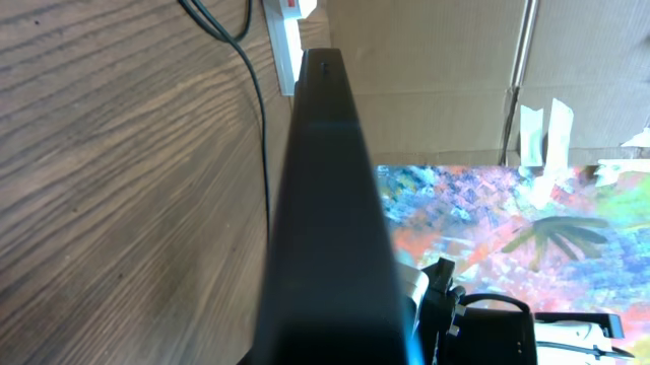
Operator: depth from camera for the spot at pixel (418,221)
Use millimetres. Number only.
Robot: 1041
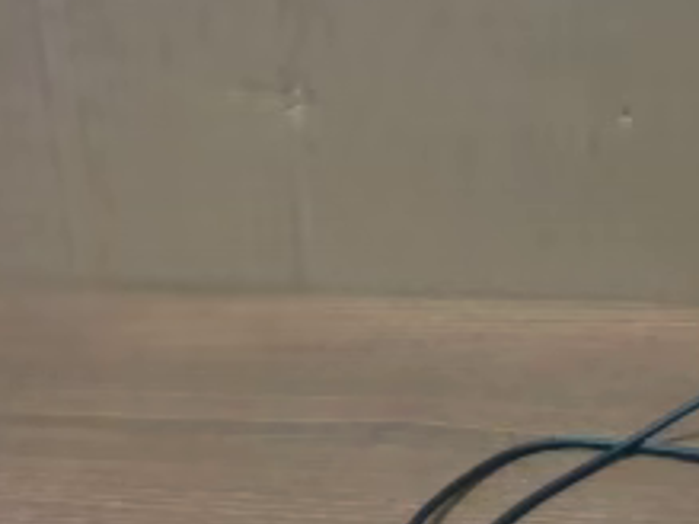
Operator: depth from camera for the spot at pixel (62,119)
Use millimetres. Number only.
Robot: 653
